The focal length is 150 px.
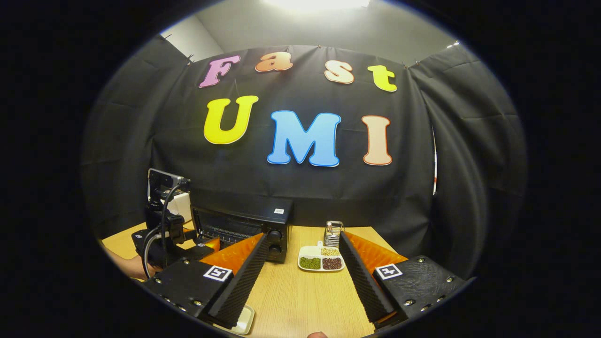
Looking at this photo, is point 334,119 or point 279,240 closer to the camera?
point 279,240

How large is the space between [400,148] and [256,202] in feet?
2.740

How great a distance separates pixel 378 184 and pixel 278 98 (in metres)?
0.766

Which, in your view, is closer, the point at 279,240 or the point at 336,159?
the point at 279,240

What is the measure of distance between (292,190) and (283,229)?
0.366 metres

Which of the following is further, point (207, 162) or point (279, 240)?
point (207, 162)

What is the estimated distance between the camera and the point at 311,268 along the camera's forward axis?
0.392 metres

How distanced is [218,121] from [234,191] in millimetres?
464

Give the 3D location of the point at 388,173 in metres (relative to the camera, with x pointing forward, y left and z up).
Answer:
(0.745, -0.488, -0.008)

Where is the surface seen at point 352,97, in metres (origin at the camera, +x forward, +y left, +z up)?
(0.733, -0.293, 0.489)

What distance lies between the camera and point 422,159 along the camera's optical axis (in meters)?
0.739

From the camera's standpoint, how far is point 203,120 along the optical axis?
712 mm

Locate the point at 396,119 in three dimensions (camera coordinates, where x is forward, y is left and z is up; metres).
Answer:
(0.738, -0.583, 0.367)

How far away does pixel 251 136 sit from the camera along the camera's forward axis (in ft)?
2.436

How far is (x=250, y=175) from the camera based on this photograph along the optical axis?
0.750 metres

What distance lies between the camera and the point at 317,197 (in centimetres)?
74.9

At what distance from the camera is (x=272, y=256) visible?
1.333 ft

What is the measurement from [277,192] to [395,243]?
0.834 metres

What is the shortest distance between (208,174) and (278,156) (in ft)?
1.400

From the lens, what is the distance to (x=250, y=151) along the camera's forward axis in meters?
0.745

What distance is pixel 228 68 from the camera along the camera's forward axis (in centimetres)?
72.7
